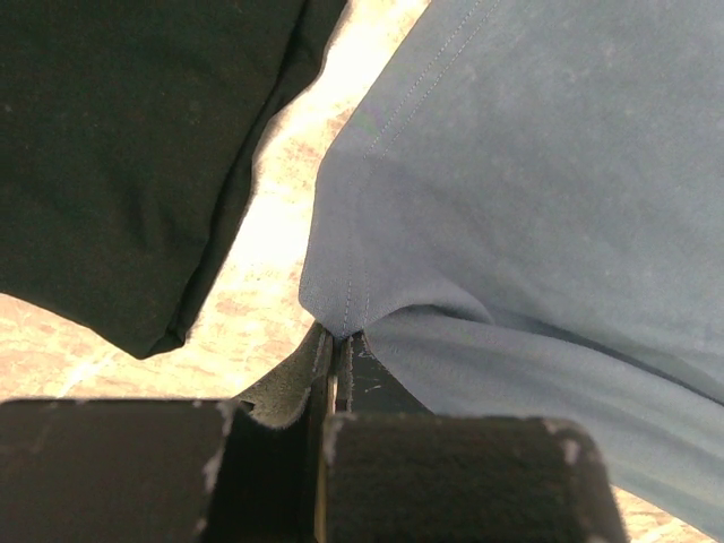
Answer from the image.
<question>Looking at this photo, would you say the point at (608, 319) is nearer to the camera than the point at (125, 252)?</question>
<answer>no</answer>
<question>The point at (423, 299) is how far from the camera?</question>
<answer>0.186 m</answer>
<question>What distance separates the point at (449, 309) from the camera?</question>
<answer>0.200 m</answer>
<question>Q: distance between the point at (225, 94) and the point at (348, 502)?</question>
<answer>0.170 m</answer>
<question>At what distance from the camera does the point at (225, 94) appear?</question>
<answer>0.168 m</answer>
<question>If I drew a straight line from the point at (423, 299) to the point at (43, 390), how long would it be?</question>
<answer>0.213 m</answer>
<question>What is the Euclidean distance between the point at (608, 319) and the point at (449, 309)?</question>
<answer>0.079 m</answer>
